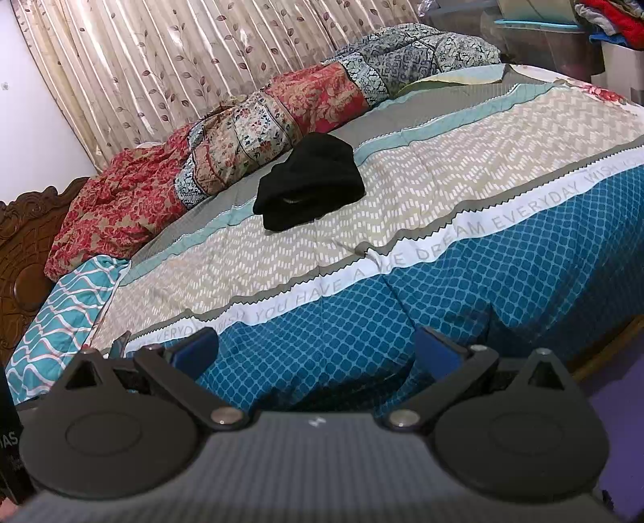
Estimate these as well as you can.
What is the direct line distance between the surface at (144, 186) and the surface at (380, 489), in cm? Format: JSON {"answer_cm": 130.4}
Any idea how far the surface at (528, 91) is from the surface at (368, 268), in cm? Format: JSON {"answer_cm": 60.7}
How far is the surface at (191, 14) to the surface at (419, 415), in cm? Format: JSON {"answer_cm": 172.6}
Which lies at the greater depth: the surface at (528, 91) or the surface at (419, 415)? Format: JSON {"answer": "surface at (528, 91)"}
